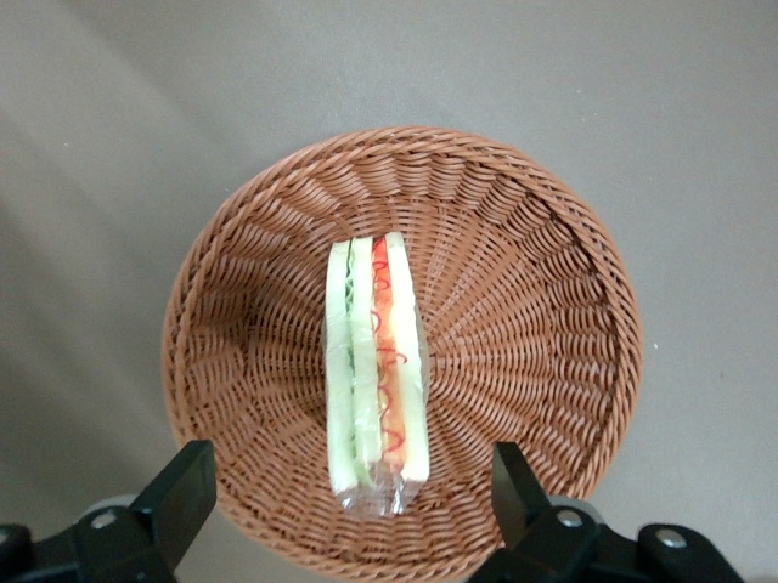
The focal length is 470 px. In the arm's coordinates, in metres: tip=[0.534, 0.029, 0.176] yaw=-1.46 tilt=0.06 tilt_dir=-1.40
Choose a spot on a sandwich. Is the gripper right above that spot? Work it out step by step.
Sandwich: at (376, 378)
Going straight down, the gripper lands at: (357, 376)
Gap right in the picture: about 0.009 m
Gap up in the picture: about -0.002 m
Picture right, in the arm's axes = (cos(yaw), sin(yaw)) = (cos(-1.46), sin(-1.46)) = (0.111, -0.994)
Picture up, in the arm's axes = (-sin(yaw), cos(yaw)) = (0.994, 0.111)
Move = gap right * picture right + gap up * picture up = 0.009 * (0.111, -0.994) + (-0.002) * (0.994, 0.111) = (-0.001, -0.009) m
New position = tip + move = (0.534, 0.029) + (-0.001, -0.009) = (0.533, 0.020) m
Distance to move = sqrt((-0.001)^2 + (-0.009)^2) = 0.009 m
Lined up (within 0.02 m)? 0.009 < 0.02, so yes
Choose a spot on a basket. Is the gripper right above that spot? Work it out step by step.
Basket: at (536, 303)
Going straight down, the gripper lands at: (357, 376)
Gap right in the picture: about 0.124 m
Gap up in the picture: about 0.019 m
Picture right, in the arm's axes = (cos(yaw), sin(yaw)) = (cos(-1.46), sin(-1.46)) = (0.111, -0.994)
Picture up, in the arm's axes = (-sin(yaw), cos(yaw)) = (0.994, 0.111)
Move = gap right * picture right + gap up * picture up = 0.124 * (0.111, -0.994) + 0.019 * (0.994, 0.111) = (0.033, -0.121) m
New position = tip + move = (0.534, 0.029) + (0.033, -0.121) = (0.567, -0.092) m
Distance to move = sqrt(0.033^2 + (-0.121)^2) = 0.125 m
Lined up (within 0.02 m)? 0.125 >= 0.02, so no
